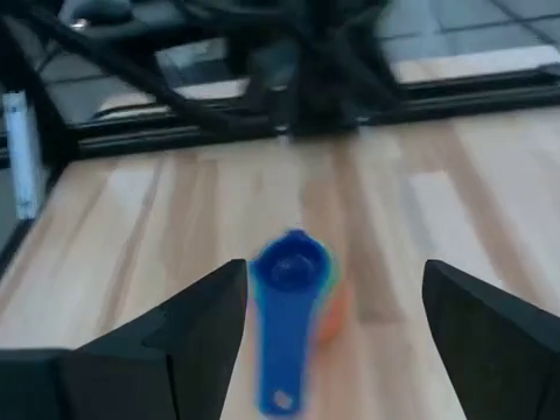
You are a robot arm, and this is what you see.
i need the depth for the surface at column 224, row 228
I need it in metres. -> 0.428 metres.
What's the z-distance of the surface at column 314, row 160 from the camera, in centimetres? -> 49.2 centimetres.
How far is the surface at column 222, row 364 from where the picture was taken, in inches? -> 3.4 inches.
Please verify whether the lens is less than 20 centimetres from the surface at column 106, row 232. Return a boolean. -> False
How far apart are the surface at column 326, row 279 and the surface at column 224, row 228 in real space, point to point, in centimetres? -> 17.9 centimetres.
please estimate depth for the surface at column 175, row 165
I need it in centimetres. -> 52.6 centimetres.
